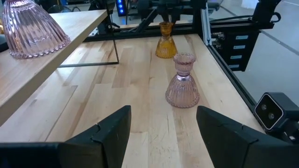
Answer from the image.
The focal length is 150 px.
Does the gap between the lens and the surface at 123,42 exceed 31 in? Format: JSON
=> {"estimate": false}
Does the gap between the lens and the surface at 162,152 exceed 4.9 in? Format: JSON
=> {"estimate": true}
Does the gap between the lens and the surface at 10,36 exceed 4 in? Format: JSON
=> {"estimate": true}
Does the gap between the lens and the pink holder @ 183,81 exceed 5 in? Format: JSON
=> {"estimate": true}
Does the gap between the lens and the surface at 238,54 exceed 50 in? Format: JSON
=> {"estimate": false}
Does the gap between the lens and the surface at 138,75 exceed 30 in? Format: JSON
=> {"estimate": false}
